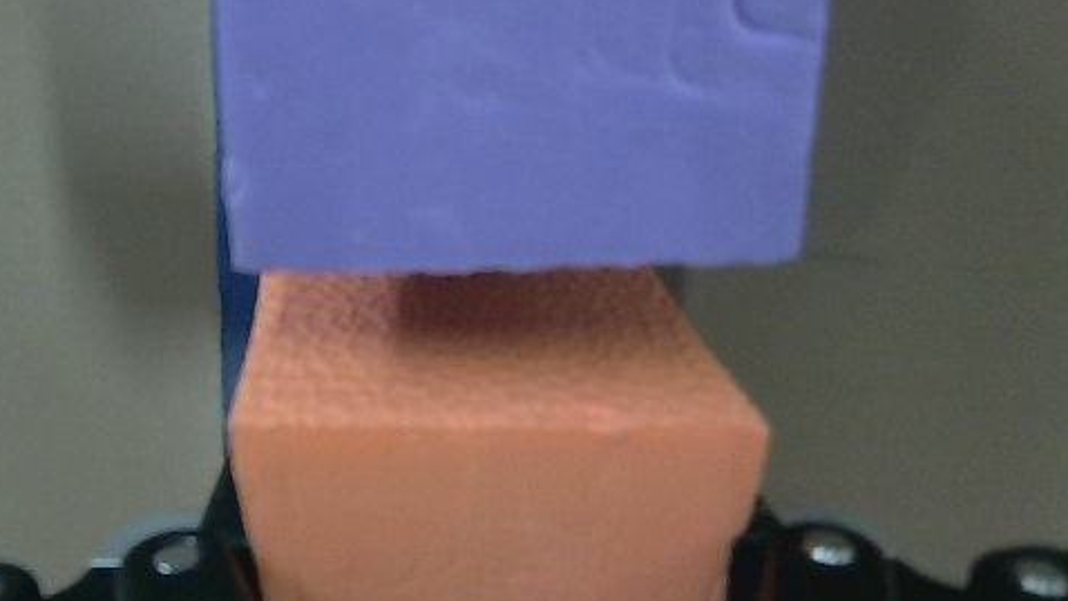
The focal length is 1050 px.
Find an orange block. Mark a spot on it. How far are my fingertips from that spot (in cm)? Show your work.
Where the fingertips would meet: at (471, 453), depth ≈ 15.9 cm
Orange block: at (499, 470), depth ≈ 11.1 cm
Forward = object depth - fingertip depth = 11.1 - 15.9 = -4.8 cm
Right of the fingertips ≈ 0.0 cm
Down from the fingertips ≈ -1.0 cm
Distance = √(forward² + right² + down²) = √((-4.8)² + 0.0² + (-1.0)²) = 4.9 cm
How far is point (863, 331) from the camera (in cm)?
17.3
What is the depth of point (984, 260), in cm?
17.0
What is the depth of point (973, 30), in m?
0.161
